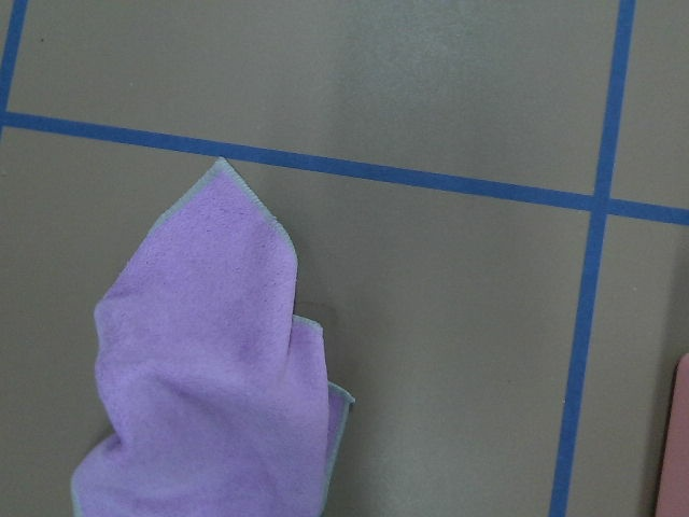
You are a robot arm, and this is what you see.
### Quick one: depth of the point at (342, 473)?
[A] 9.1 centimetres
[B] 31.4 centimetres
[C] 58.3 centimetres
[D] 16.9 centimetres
[B] 31.4 centimetres

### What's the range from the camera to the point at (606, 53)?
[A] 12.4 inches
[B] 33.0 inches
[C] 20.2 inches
[A] 12.4 inches

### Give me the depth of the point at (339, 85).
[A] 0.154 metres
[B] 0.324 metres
[B] 0.324 metres

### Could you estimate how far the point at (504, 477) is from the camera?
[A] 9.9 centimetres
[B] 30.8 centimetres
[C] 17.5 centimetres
[B] 30.8 centimetres

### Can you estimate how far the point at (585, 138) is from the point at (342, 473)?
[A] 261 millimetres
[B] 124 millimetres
[A] 261 millimetres

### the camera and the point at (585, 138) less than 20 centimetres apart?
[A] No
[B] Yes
[A] No

